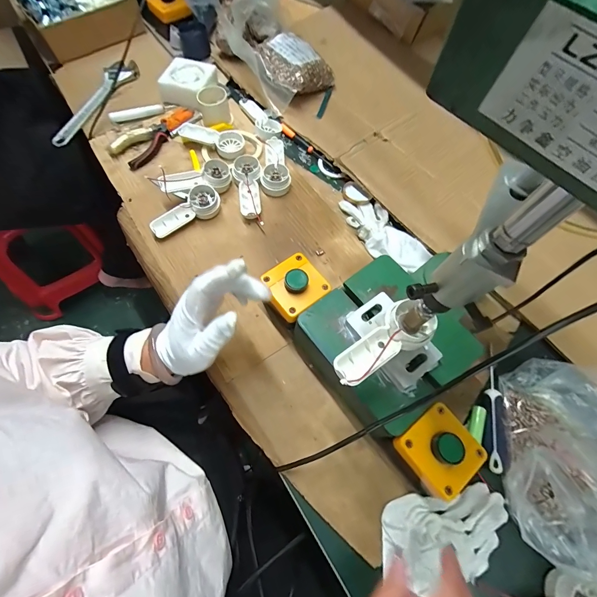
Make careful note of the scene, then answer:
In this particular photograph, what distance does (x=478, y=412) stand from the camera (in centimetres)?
40.0

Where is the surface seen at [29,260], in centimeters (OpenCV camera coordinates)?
(-98.8, -14.1, 110.6)

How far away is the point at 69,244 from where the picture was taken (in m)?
1.13

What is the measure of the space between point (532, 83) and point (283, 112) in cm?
55.8

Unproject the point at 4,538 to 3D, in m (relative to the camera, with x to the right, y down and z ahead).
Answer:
(-0.170, 0.138, 0.176)

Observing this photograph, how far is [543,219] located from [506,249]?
2.5 centimetres

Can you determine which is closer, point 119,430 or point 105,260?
point 119,430

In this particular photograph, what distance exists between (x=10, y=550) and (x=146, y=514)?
0.307 feet

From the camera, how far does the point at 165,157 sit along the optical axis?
0.53 metres

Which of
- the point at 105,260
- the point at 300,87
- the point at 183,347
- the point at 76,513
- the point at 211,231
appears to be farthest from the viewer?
the point at 105,260

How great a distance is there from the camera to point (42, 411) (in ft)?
0.86

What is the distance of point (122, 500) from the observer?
24.2cm

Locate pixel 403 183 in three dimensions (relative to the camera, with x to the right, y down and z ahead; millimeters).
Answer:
(166, -185, 521)

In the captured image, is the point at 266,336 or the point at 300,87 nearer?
the point at 266,336

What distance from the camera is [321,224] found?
49.5 centimetres

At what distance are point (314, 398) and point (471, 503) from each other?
196 millimetres

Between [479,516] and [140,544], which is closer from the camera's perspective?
[140,544]

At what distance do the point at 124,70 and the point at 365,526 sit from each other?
0.80m

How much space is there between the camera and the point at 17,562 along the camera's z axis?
17.3 centimetres

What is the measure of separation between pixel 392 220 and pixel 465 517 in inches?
15.15

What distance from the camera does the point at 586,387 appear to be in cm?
40.5

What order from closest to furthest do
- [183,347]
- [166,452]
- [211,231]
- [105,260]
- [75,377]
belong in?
1. [183,347]
2. [75,377]
3. [166,452]
4. [211,231]
5. [105,260]

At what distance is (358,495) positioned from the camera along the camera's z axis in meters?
0.36
